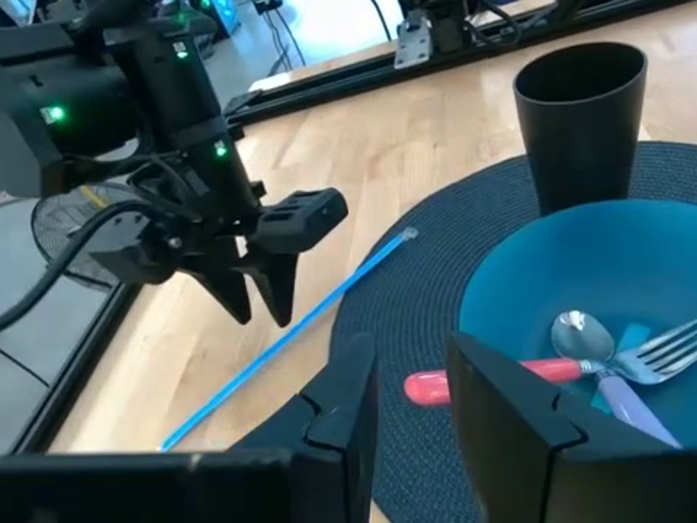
The side of the gripper that the fork at pixel (665,349) is on is the right.
The side of the gripper that the red-handled spoon at pixel (562,371) is on is the right.
In the wrist view, the vertical jog that puts the tool tip in line with the fork at pixel (665,349) is 3.2 inches down.
In the gripper's frame, the red-handled spoon at pixel (562,371) sits relative to its pointing line, up or down, at 3.1 inches down.
